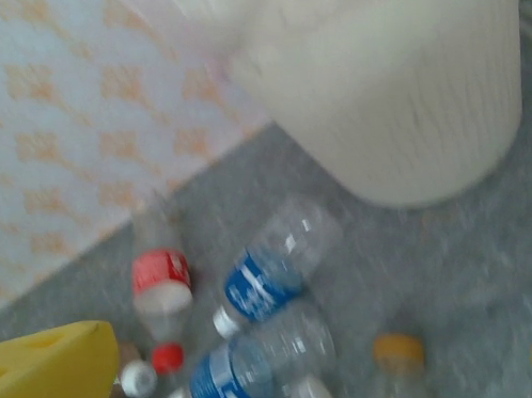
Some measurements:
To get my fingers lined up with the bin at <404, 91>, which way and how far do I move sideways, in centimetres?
right 5.3
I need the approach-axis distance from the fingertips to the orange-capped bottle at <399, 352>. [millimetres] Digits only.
159
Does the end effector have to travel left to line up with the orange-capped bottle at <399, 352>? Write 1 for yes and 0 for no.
0
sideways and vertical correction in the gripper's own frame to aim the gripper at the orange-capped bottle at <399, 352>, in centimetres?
right 5.8, down 18.2
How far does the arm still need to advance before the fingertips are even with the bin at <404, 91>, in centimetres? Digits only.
20.4
